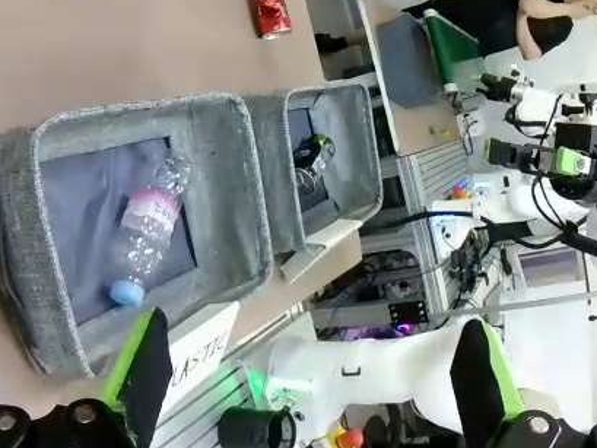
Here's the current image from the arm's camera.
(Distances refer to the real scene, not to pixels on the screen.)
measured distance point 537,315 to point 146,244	5.1 feet
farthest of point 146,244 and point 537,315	point 537,315
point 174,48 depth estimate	2.1 feet
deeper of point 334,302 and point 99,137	point 334,302
